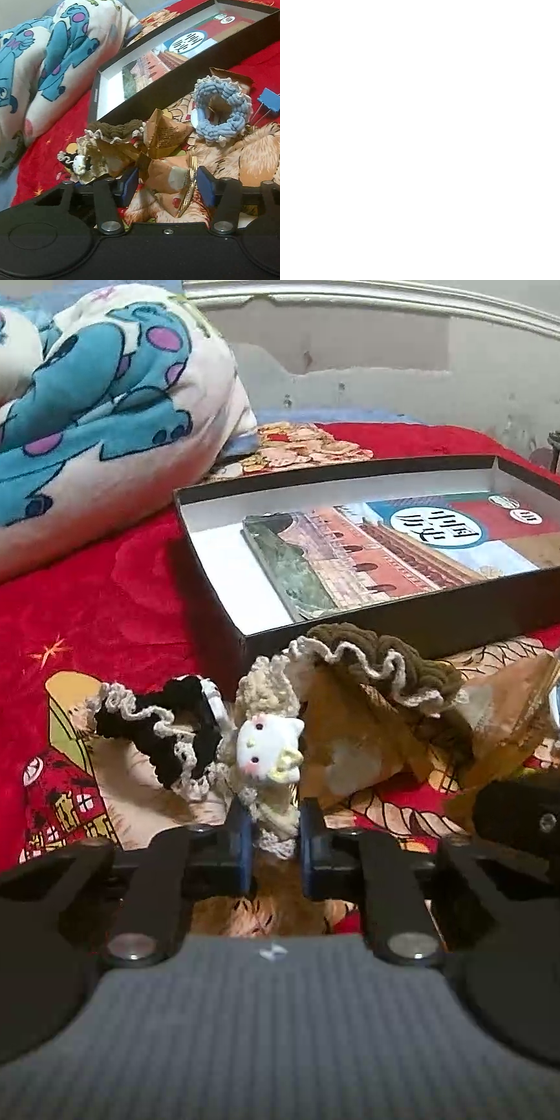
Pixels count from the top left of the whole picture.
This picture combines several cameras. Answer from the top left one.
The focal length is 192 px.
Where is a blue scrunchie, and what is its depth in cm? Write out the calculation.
Position in the image: (222, 129)
Edge pixels: (212, 142), (227, 78)
Apparent size = √((227 - 212)² + (142 - 78)²) = 66 px
Real size ≈ 5.7 cm
Depth = focal length × real size / apparent size = 192 × 5.7 / 66 = 16.6 cm
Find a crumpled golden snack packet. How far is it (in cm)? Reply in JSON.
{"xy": [166, 178], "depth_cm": 13.2}
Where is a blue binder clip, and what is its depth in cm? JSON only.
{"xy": [273, 101], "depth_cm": 15.4}
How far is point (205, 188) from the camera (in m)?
0.101
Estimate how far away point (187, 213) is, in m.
0.135
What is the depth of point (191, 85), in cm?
23.8
